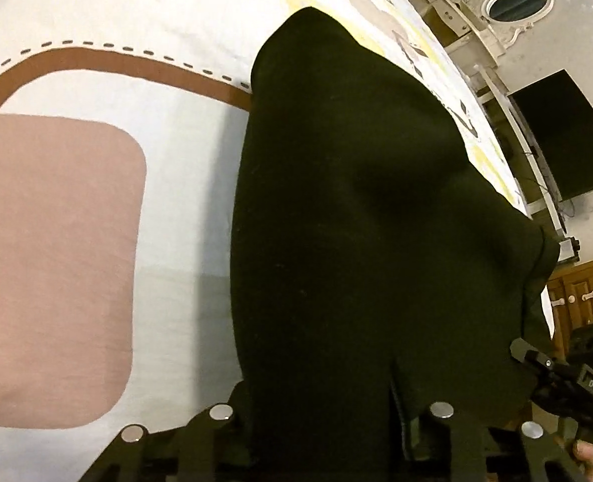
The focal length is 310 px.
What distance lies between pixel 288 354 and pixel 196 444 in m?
0.036

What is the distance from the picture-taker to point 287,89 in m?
0.125

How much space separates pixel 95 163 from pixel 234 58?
0.122 m

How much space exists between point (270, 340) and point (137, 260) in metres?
0.059

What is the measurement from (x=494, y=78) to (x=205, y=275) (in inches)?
91.18

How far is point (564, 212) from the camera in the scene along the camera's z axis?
1207mm

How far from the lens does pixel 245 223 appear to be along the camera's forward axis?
0.102 metres

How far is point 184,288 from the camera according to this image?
110mm

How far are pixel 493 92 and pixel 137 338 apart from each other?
212.4 cm

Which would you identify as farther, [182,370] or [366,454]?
[182,370]

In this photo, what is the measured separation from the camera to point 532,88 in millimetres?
1320

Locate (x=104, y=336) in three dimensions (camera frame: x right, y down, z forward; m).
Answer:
(-0.066, 0.030, 0.085)

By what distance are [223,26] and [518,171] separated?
5.743 ft

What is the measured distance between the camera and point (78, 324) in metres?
0.081

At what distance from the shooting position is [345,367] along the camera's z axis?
0.080m

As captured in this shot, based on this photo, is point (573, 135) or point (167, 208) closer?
point (167, 208)

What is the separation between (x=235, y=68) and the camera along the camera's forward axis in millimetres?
172

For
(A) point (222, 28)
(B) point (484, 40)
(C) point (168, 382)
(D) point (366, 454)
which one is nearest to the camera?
(D) point (366, 454)

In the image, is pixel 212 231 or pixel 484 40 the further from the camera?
pixel 484 40

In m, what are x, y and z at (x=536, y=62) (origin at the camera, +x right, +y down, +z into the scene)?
(1.606, -1.343, 1.373)

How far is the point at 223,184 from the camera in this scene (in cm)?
13.7

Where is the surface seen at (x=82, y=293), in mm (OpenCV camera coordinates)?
(-75, 15, 86)

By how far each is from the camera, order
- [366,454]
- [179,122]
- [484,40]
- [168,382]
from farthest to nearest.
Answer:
[484,40] → [179,122] → [168,382] → [366,454]
